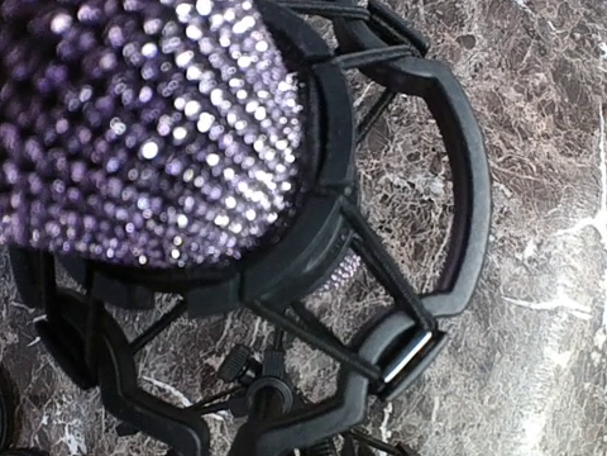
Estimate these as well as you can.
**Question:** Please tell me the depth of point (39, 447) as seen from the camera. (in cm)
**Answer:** 29.6cm.

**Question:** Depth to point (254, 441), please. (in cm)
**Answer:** 8.2cm.

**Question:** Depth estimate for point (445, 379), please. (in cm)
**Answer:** 26.7cm.

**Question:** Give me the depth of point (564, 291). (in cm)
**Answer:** 26.6cm.

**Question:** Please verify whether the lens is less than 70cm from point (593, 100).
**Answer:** Yes.

